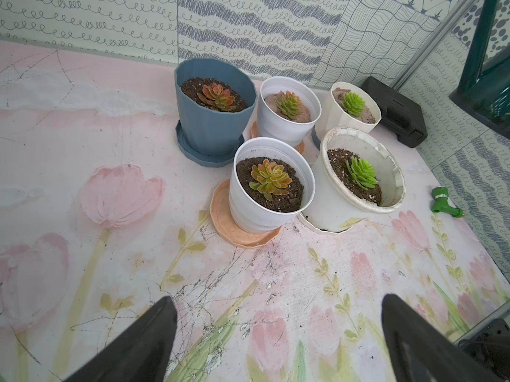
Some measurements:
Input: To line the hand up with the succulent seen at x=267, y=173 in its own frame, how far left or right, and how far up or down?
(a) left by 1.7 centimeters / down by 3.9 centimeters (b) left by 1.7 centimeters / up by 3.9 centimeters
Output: (a) left by 1.7 centimeters / down by 3.9 centimeters
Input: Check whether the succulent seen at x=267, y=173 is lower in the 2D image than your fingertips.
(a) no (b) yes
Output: (a) no
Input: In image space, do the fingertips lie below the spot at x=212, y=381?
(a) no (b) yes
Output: (a) no
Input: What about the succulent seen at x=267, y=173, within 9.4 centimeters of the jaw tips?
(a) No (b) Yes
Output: (a) No
